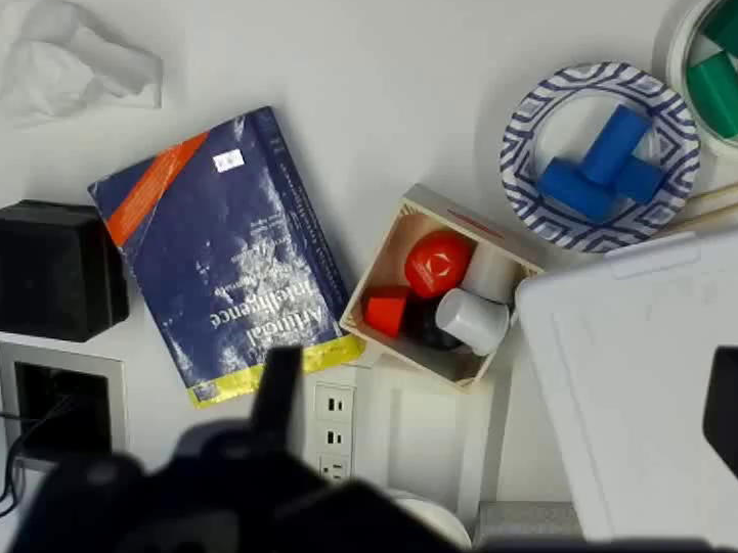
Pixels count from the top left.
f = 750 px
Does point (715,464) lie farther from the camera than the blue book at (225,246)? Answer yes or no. No.
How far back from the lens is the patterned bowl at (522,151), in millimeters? 612 mm.
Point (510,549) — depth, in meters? 0.095 m.
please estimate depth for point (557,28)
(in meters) 0.603 m.
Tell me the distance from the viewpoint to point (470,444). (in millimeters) 703 mm.
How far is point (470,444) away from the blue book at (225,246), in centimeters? 29.1 cm.
